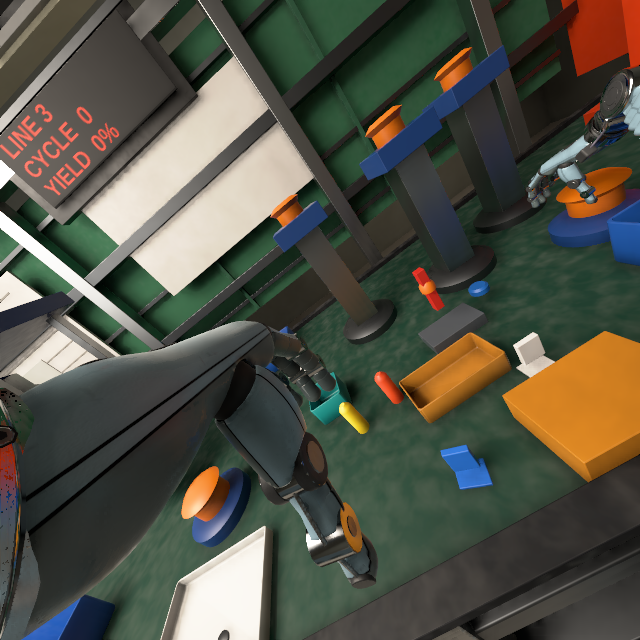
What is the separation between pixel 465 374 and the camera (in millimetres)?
619

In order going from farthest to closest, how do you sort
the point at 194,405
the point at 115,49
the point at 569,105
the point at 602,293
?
1. the point at 569,105
2. the point at 115,49
3. the point at 602,293
4. the point at 194,405

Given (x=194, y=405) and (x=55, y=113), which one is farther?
(x=55, y=113)

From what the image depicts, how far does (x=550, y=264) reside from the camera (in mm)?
713

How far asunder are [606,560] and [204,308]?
2156 millimetres

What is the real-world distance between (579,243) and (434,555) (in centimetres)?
82.4

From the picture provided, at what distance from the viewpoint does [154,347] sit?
205.6cm

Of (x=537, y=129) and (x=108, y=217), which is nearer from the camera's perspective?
(x=108, y=217)

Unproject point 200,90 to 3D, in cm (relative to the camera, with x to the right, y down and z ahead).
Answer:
(-71.1, -136.5, 152.9)

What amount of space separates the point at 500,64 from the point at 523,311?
754 millimetres

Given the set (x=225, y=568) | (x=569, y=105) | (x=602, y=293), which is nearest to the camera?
(x=602, y=293)

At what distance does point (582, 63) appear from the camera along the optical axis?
174.6 centimetres

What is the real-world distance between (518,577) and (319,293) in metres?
4.113

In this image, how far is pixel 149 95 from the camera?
1.460 metres

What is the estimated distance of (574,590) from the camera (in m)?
0.464

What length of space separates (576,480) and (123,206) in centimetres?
235.1

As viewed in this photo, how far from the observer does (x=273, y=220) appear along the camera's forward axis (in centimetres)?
194.7

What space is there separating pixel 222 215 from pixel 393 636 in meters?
2.009

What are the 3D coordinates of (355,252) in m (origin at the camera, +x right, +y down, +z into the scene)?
(0.577, -1.097, 4.178)

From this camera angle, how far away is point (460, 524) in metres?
0.425

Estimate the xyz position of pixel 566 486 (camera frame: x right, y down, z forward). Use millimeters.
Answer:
(366, 248, 382)

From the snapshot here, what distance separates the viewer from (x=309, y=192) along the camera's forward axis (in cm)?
190.7

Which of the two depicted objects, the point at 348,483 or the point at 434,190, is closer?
the point at 348,483
